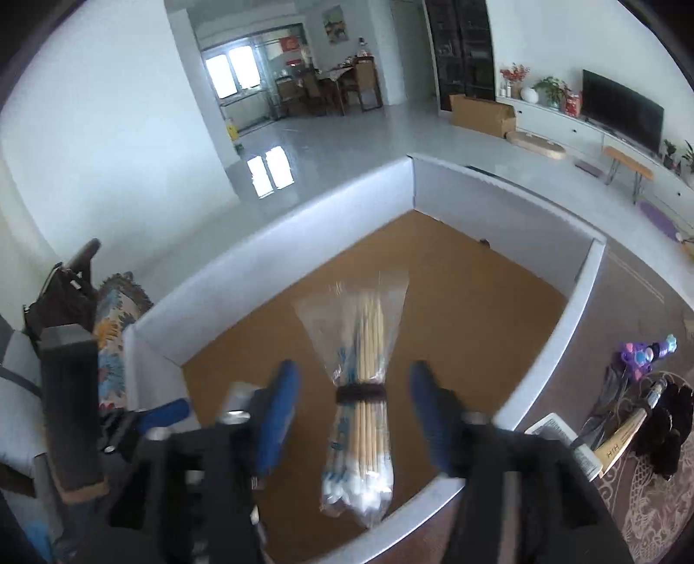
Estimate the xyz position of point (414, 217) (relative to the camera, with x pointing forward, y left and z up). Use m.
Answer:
(0.412, -0.102, 0.131)

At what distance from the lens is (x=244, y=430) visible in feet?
0.228

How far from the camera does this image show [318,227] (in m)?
0.333

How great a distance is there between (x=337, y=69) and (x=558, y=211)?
423.9 centimetres

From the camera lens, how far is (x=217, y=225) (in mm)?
1708

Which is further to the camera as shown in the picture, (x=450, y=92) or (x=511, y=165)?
(x=450, y=92)

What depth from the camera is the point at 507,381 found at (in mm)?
225

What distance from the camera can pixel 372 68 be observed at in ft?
9.336

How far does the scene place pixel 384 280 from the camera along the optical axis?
33.7cm

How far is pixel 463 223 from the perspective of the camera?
36.4 centimetres

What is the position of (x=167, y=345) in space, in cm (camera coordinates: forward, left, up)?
(26.9, 22.7, -5.8)

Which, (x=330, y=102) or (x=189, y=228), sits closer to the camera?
(x=189, y=228)

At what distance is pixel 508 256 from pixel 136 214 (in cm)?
196.1

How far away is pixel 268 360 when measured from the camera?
11.47 inches

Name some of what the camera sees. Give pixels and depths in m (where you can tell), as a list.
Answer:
- box (269, 247): 0.303 m
- purple toy (646, 354)
- book (564, 438)

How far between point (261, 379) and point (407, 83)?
14.960 feet

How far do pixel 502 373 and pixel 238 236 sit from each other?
5.361ft

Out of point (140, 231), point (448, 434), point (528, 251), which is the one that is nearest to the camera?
point (448, 434)
